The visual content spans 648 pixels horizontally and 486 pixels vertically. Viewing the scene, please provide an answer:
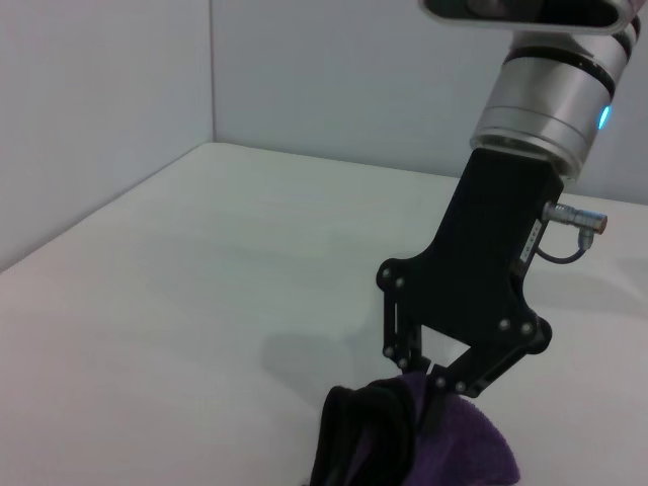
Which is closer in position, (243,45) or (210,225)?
(210,225)

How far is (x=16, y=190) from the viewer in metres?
0.493

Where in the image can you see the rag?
(461, 450)

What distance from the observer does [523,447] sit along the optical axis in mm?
360

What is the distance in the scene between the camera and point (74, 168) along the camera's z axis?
557mm

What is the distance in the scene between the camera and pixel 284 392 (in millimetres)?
386

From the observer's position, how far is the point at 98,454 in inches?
13.06

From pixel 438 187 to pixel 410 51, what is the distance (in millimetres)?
161

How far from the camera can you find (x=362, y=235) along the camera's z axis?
597 mm

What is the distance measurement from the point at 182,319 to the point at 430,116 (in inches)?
16.98

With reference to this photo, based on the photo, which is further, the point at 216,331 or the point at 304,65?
the point at 304,65

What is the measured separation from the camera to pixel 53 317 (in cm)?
44.0

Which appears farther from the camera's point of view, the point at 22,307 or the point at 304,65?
the point at 304,65

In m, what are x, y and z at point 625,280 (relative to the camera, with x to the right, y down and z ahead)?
(0.274, 0.031, 0.554)

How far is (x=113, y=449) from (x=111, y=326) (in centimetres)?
11.8

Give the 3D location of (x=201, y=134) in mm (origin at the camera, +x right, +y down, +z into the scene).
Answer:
(-147, -143, 791)

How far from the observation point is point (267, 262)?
535 mm

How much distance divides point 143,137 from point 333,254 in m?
0.255
